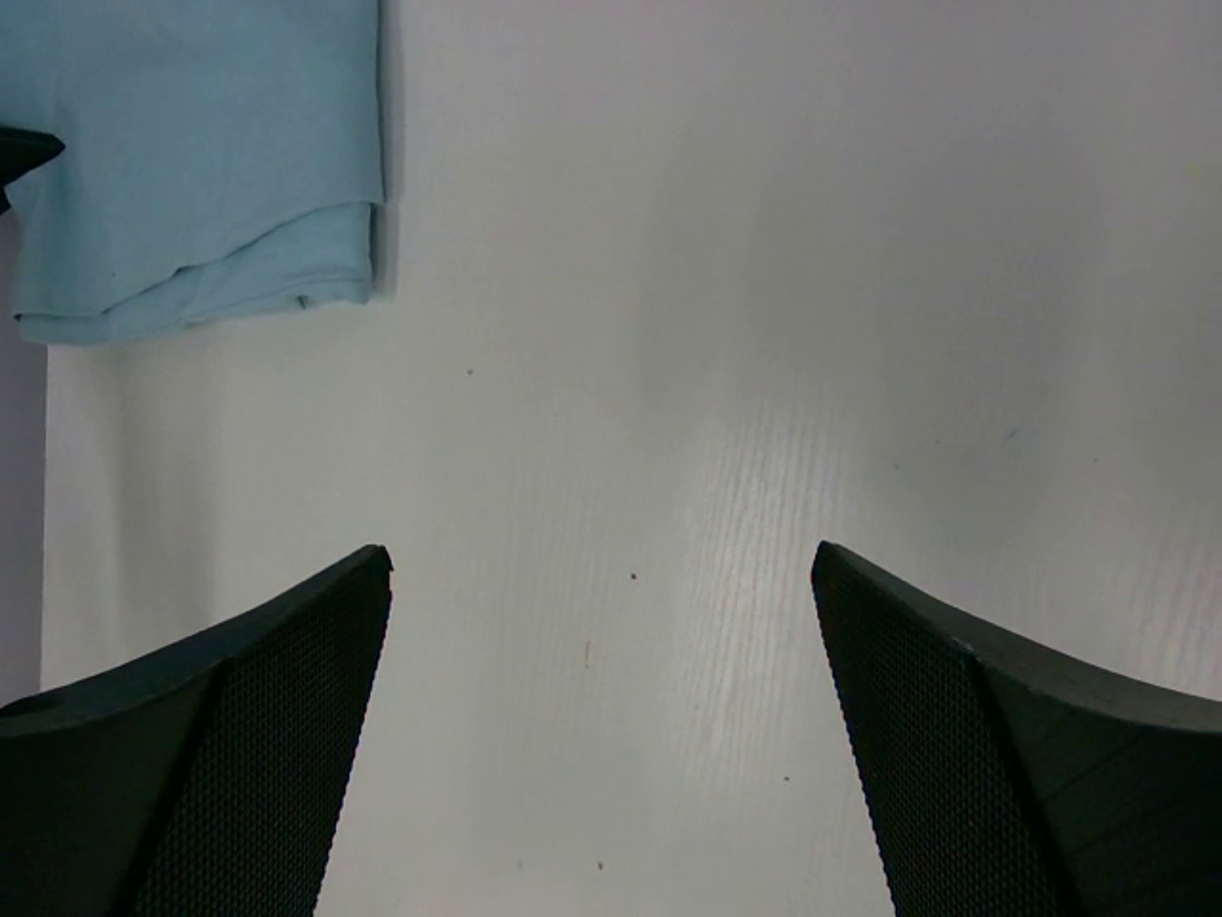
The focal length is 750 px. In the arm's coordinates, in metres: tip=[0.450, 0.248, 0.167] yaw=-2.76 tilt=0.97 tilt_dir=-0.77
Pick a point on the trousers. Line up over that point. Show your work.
Trousers: pixel (191, 134)
Where the gripper would land: (807, 510)
Offset right in the image ≈ -0.338 m
Offset up in the image ≈ 0.204 m
Image right, in the arm's axes = (cos(yaw), sin(yaw)) = (cos(-2.76), sin(-2.76)) = (-0.928, -0.372)
Image up, in the arm's axes = (-sin(yaw), cos(yaw)) = (0.372, -0.928)
Move = offset right · image right + offset up · image up = -0.338 · (-0.928, -0.372) + 0.204 · (0.372, -0.928) = (0.390, -0.064) m
Goal = tip + move = (0.450, 0.248) + (0.390, -0.064) = (0.840, 0.184) m
Length of the move = √(0.390² + (-0.064)²) = 0.395 m
Lined up already (within 0.02 m)? 0.395 ≥ 0.02, so no
